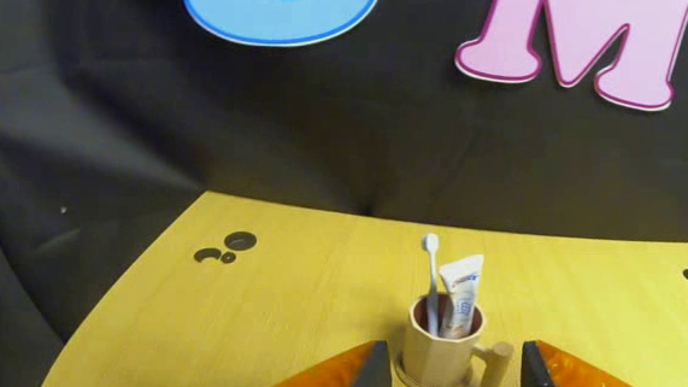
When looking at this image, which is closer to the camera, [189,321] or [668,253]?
[189,321]

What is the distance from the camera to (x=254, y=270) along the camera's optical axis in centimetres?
55.6

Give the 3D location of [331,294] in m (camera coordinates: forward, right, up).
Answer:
(0.523, -0.023, -0.158)

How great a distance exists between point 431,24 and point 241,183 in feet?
1.479

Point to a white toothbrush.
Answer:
[430, 248]

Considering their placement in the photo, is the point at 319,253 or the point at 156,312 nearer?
the point at 156,312

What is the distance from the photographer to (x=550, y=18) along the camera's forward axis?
15.73 inches

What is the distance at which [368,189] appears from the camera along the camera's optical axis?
2.170 ft

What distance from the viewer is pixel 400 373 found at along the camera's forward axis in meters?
0.393

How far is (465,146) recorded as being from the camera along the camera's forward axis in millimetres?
555

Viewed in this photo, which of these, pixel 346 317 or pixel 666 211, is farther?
pixel 666 211

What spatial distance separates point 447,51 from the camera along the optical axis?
46.2 cm

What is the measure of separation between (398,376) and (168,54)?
589mm

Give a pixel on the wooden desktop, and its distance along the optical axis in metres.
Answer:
[272,324], 0.463 metres

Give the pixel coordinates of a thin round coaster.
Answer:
(407,386)

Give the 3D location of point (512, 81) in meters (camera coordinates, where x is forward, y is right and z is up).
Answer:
(0.465, 0.221, 0.175)

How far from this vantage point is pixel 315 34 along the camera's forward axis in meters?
0.466

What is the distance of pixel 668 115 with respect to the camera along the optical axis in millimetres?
436

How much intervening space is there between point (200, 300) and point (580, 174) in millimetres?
620

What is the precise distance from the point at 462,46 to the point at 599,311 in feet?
1.628
